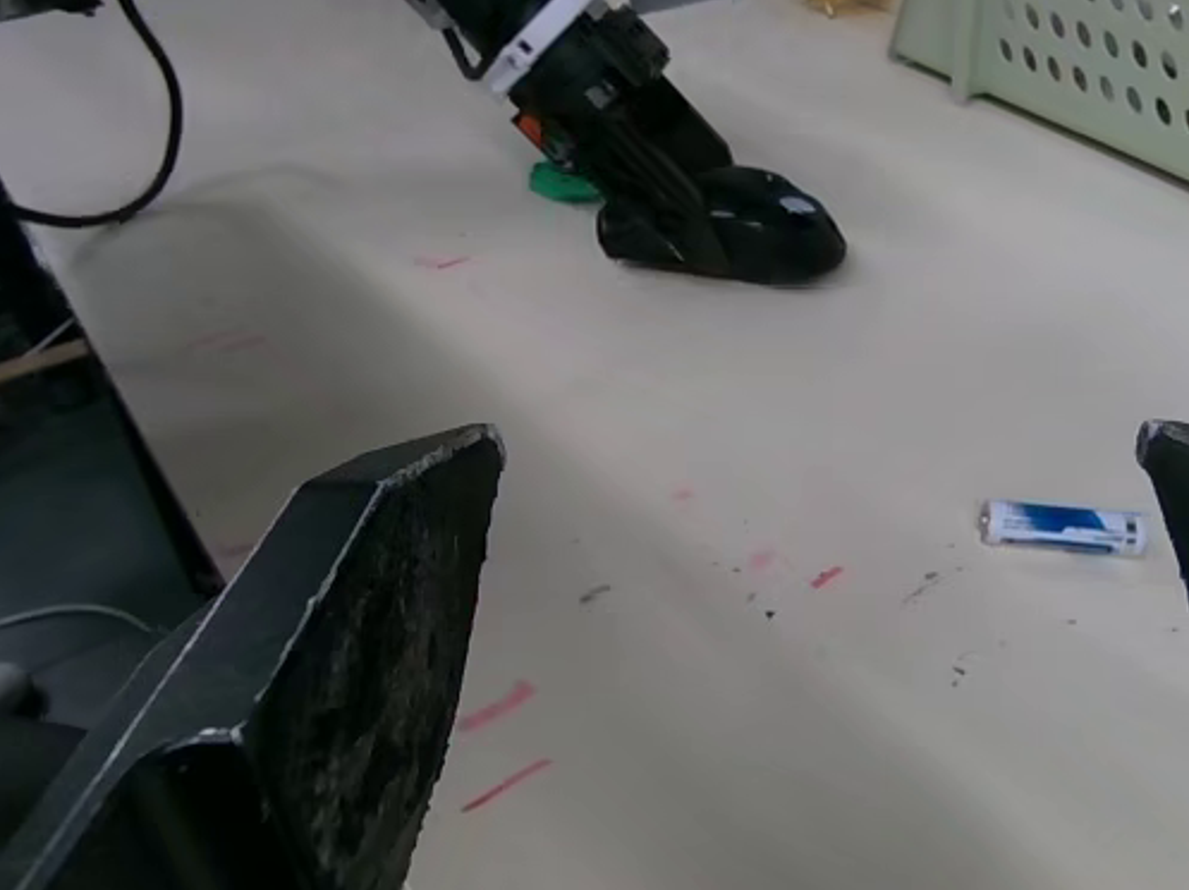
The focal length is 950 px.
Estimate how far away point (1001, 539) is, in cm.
28.0
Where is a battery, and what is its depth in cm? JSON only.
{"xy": [1010, 522], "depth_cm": 28.1}
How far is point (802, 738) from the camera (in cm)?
22.7
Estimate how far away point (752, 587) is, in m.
0.264
